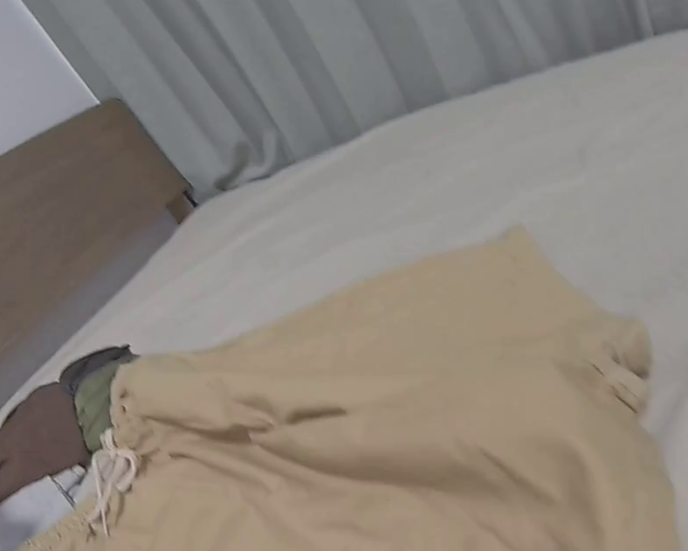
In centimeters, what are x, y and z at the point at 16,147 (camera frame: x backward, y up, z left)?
(-102.1, 38.2, 85.3)

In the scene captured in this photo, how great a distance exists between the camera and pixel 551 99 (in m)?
0.762

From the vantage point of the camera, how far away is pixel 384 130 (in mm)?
1123

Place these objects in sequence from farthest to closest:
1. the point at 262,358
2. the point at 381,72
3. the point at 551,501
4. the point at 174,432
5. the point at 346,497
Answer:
the point at 381,72, the point at 262,358, the point at 174,432, the point at 346,497, the point at 551,501

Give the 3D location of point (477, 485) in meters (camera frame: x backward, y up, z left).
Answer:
(-0.202, -0.099, -0.067)

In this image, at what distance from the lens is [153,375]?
37.6cm

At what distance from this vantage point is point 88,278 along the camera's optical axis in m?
1.094

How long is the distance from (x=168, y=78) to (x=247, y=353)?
113.7 cm

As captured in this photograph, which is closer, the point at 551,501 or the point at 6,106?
the point at 551,501

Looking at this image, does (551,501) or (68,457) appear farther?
(68,457)

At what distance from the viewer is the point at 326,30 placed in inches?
43.56

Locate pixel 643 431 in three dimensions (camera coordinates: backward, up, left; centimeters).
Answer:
(-19.4, -6.9, -15.0)

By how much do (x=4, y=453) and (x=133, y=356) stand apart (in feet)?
0.738

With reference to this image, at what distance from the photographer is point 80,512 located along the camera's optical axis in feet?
1.119

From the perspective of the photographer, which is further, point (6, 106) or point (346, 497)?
point (6, 106)

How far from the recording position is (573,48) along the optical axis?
988 mm

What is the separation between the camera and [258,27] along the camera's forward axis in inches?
45.83

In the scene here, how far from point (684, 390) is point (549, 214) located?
0.256m

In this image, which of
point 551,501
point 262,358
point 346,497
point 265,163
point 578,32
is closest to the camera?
point 551,501

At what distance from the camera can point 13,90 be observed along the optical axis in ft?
3.604

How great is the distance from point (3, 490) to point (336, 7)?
1201mm

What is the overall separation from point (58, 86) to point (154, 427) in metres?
1.340

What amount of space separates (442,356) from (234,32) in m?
1.171
